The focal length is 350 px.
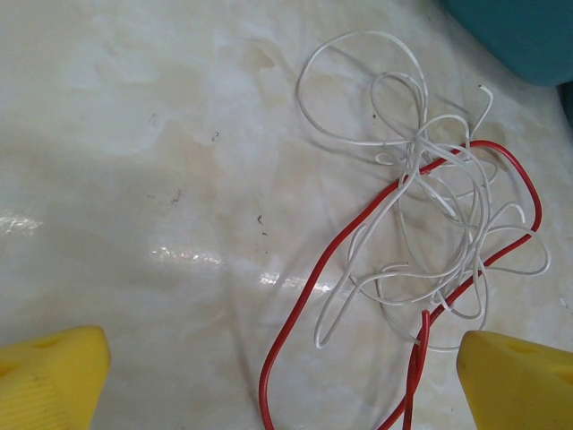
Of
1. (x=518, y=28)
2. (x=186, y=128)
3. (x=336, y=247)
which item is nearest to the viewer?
(x=186, y=128)

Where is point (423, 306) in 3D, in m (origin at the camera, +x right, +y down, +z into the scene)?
(0.073, 0.046, 0.181)

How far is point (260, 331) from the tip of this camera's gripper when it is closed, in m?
0.049

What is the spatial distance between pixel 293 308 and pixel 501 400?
0.272 feet

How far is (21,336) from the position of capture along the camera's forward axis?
10.6 cm

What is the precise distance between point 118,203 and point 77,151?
21 mm

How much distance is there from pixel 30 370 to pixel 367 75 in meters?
0.170

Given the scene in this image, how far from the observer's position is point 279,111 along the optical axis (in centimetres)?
14.9

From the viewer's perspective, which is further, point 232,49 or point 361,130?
point 361,130

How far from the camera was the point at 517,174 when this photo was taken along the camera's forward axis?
0.223m

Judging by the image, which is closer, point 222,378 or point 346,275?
point 222,378

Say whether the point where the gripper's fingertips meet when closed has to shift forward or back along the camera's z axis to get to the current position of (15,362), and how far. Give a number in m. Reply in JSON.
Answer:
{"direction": "back", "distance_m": 0.022}

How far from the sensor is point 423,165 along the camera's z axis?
0.186m

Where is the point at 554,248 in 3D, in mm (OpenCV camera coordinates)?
(188, 21, 238)

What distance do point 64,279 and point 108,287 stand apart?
0.014 m

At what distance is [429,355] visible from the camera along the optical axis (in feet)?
0.595

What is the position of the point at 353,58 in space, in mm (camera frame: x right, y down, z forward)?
(35, -76, 168)

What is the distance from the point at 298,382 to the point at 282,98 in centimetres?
12.0

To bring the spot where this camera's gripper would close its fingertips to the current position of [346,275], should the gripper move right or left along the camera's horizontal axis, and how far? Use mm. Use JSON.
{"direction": "right", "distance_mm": 29}

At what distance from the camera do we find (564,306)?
240mm

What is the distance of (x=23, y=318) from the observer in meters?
0.107

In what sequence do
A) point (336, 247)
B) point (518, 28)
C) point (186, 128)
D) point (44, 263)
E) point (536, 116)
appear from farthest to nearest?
point (536, 116)
point (518, 28)
point (336, 247)
point (186, 128)
point (44, 263)

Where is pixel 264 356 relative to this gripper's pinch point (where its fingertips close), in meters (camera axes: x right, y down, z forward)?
(-0.007, 0.021, 0.047)

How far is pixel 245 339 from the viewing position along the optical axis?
5.42 inches

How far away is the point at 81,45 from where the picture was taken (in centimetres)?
11.7

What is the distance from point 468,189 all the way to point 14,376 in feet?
0.701

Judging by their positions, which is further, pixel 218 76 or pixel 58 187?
pixel 218 76
